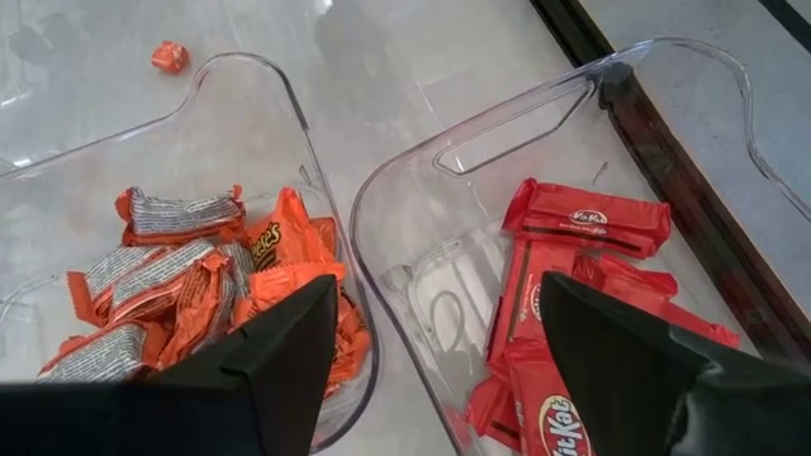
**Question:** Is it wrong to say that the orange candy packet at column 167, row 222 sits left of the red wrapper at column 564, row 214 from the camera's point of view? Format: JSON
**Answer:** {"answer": "no"}

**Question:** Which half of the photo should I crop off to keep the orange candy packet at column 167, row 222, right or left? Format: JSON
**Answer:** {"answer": "right"}

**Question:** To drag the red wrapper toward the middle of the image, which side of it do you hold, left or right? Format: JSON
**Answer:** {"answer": "left"}

